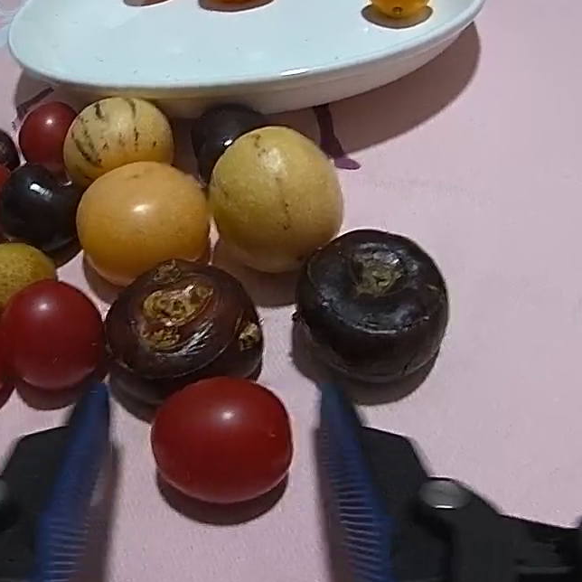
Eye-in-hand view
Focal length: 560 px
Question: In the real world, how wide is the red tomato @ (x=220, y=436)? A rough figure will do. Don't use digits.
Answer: three centimetres

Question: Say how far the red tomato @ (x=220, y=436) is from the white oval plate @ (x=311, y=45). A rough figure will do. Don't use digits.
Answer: twenty-one centimetres

